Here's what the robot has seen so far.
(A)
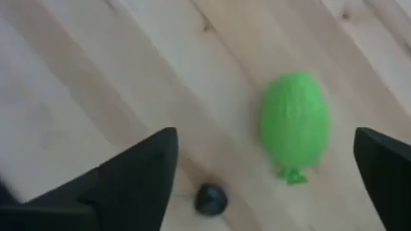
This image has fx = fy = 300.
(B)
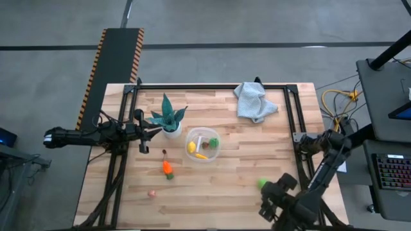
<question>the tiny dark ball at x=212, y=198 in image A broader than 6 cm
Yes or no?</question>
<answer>No</answer>
